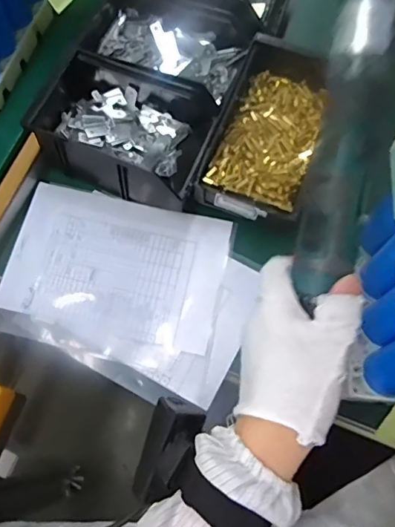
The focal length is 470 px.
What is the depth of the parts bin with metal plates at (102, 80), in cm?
49.8
